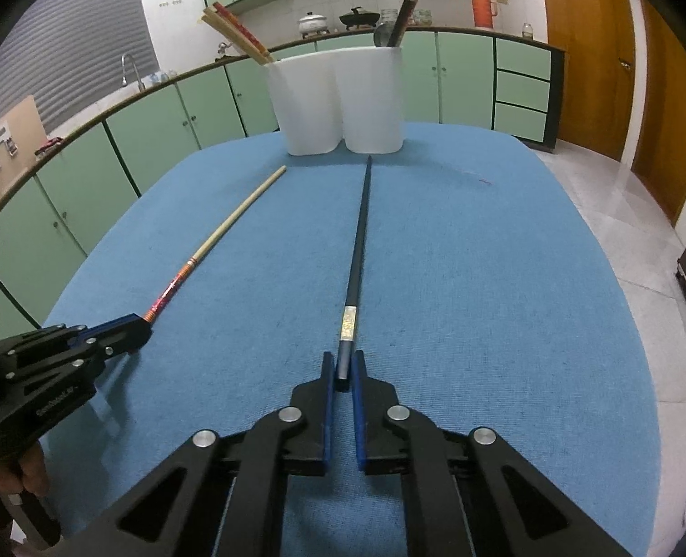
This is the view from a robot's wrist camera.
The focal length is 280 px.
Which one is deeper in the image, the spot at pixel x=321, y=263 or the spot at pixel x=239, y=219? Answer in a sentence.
Of the spot at pixel x=239, y=219 and the spot at pixel x=321, y=263, the one farther from the camera is the spot at pixel x=239, y=219.

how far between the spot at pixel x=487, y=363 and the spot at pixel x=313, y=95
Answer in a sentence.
The distance of the spot at pixel x=487, y=363 from the spot at pixel x=313, y=95 is about 28.9 centimeters.

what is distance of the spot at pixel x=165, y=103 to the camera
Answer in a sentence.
The depth of the spot at pixel x=165, y=103 is 108.3 centimeters.

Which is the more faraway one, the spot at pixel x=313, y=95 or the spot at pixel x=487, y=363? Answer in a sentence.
From the camera's viewpoint, the farther of the spot at pixel x=313, y=95 and the spot at pixel x=487, y=363 is the spot at pixel x=313, y=95.

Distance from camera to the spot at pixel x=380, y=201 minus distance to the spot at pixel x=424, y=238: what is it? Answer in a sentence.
The front-to-back separation from the spot at pixel x=424, y=238 back to the spot at pixel x=380, y=201 is 3.7 centimeters.

